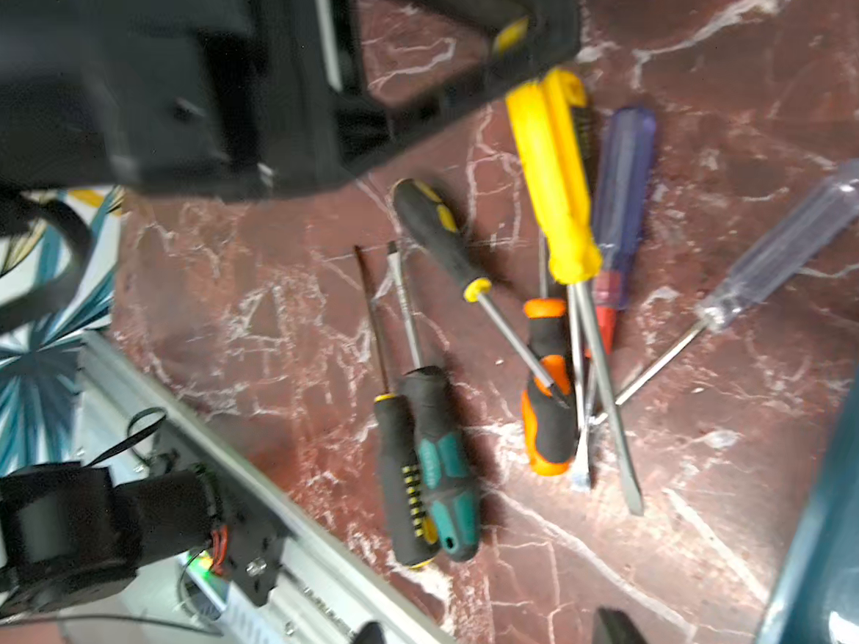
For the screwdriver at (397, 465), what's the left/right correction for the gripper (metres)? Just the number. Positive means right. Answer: -0.056
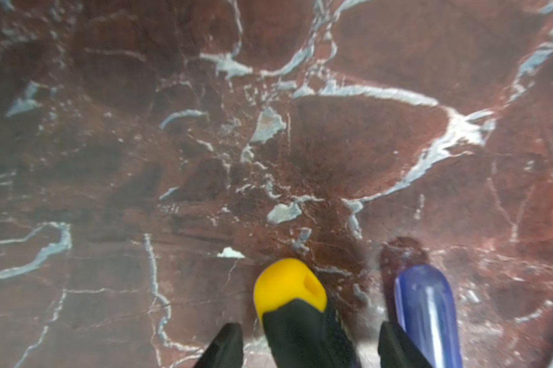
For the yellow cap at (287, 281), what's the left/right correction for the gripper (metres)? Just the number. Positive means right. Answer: -0.007
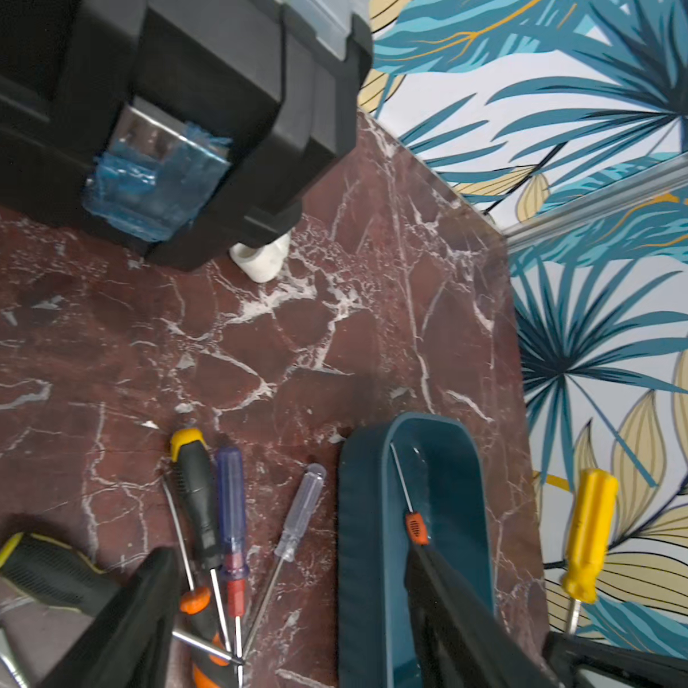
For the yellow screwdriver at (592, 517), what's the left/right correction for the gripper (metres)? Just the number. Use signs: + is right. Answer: 0.169
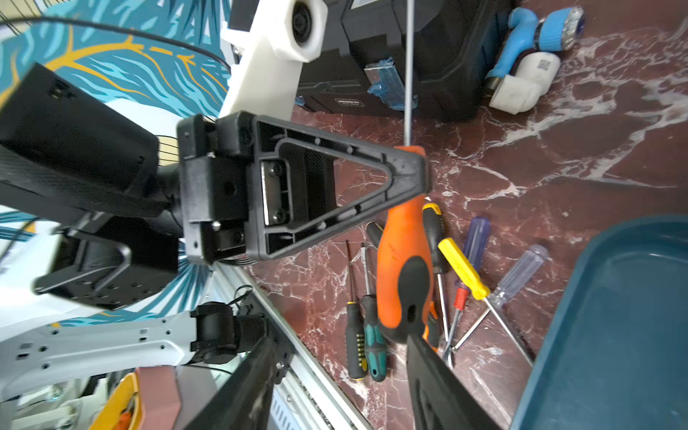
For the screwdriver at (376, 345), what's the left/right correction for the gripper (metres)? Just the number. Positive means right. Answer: 0.049
